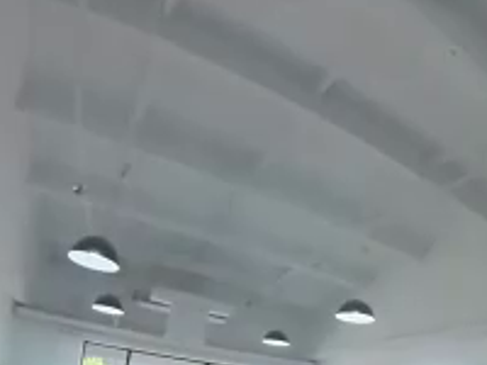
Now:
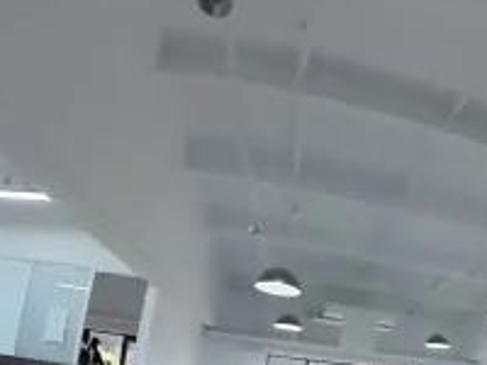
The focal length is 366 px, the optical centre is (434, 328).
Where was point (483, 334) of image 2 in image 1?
[325, 333]
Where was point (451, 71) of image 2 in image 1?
[324, 46]
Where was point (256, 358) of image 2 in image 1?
[72, 345]
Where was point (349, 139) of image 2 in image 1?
[201, 101]
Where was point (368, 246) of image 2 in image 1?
[208, 226]
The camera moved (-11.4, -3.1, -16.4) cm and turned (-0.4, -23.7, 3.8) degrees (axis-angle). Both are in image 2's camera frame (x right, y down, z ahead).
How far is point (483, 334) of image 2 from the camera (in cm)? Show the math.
In image 1: (325, 333)
Lens distortion: small
With the camera's turn undone = (325, 333) rotated by (0.4, 23.7, -3.8) degrees = (480, 332)
Shift in x = 480 - 483 = -3 px, too small to triangulate
Depth by eye ≈ 700.1 cm
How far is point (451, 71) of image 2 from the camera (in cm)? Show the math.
In image 1: (324, 46)
Lens distortion: too large to triangulate
Depth by eye ≈ 264.3 cm
